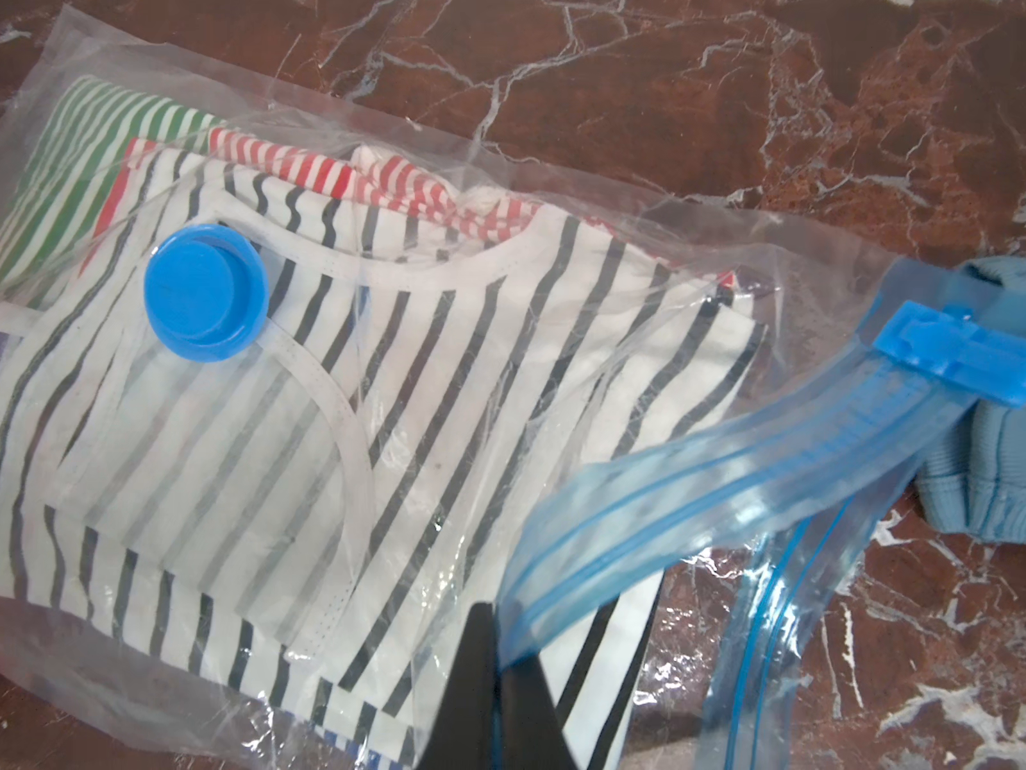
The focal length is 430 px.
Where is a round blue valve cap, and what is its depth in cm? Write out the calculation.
Position in the image: (206, 294)
Edge pixels: (206, 224), (206, 362)
Apparent span = 362 − 224 = 138 px
Actual span ≈ 5.1 cm
Distance from the camera = focal length × actual span / apparent span = 430 × 5.1 / 138 = 15.9 cm
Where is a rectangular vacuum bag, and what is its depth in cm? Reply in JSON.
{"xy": [54, 74], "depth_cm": 26.7}
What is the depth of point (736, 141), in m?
0.226
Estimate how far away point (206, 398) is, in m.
0.174
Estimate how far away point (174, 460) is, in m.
0.171
